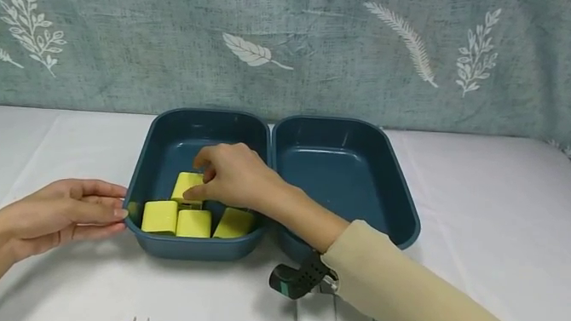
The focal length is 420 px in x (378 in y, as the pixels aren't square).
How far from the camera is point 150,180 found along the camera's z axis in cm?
54.7

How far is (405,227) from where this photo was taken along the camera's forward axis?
19.66 inches

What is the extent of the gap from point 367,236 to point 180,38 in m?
0.384

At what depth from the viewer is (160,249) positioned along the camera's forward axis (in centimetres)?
46.4

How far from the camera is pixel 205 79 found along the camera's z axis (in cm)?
62.0

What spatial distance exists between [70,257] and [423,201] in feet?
1.497

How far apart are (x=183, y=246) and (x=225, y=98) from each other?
27.6cm

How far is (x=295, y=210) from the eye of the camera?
1.325ft

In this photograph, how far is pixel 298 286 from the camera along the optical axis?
40.1cm

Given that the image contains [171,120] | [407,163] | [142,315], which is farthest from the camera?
[407,163]

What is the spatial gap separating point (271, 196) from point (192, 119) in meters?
0.239

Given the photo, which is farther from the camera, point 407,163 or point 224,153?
point 407,163

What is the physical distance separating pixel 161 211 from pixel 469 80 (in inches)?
18.77

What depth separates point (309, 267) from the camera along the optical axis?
1.327 ft

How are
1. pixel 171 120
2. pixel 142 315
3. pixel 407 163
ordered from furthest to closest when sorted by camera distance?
pixel 407 163, pixel 171 120, pixel 142 315

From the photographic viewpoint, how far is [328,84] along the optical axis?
0.619 meters

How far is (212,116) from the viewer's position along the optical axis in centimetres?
60.7

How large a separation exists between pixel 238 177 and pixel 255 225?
0.082 metres

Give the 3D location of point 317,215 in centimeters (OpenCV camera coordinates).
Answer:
(2.9, 5.6, 40.2)

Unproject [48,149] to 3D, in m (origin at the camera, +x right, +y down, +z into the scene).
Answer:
(-0.344, -0.018, 0.596)

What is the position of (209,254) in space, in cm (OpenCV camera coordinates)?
(-8.4, 11.4, 47.4)

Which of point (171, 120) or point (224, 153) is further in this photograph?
point (171, 120)
